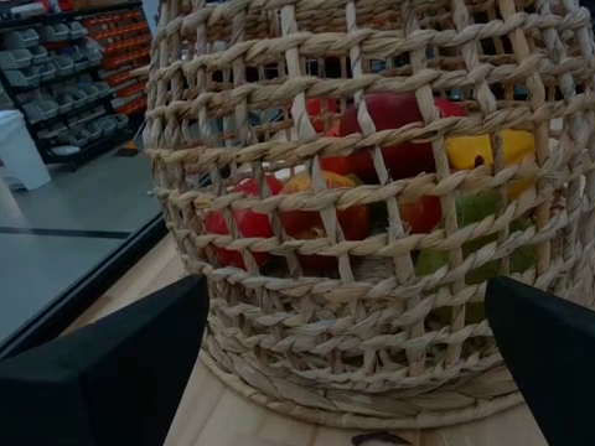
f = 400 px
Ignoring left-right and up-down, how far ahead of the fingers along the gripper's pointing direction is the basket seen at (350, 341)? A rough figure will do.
8 cm.

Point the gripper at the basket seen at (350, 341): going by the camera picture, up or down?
Down.

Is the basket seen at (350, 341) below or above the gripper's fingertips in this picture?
Below.

